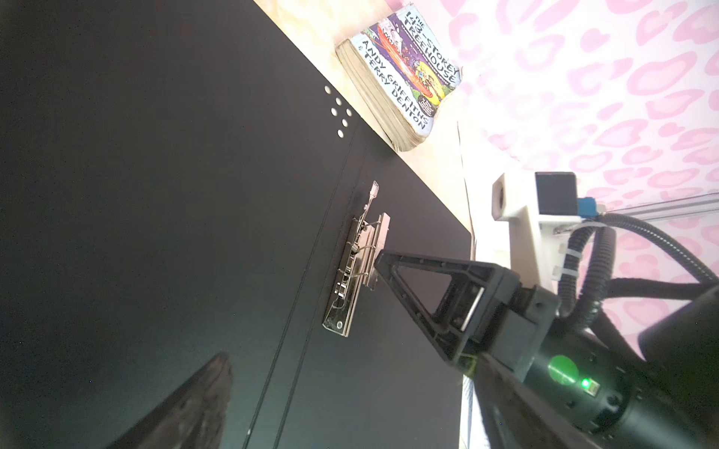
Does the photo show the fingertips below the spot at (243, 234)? yes
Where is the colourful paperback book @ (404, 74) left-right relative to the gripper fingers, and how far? right: 6.9 centimeters
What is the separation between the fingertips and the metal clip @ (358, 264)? approximately 13.8 centimeters
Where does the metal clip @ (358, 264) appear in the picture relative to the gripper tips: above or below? above
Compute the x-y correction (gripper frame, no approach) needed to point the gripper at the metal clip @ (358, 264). right: 0.8 centimeters / down: 4.7 centimeters
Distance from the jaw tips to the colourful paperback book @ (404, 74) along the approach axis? approximately 28.7 centimeters
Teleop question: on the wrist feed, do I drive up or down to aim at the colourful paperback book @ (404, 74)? up
